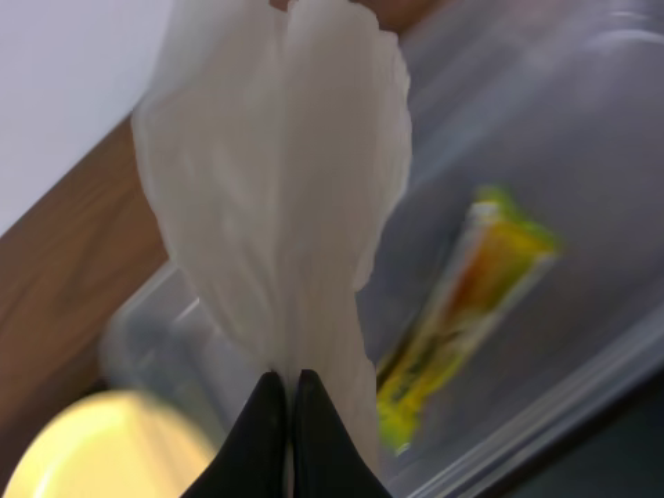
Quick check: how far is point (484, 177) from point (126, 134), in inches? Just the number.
10.9

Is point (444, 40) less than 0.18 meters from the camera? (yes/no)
No

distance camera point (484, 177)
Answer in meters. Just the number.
0.262

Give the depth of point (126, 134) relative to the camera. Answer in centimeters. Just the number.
35.6

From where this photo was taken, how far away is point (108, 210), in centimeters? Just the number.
34.1

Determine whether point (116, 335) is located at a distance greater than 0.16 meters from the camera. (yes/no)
Yes

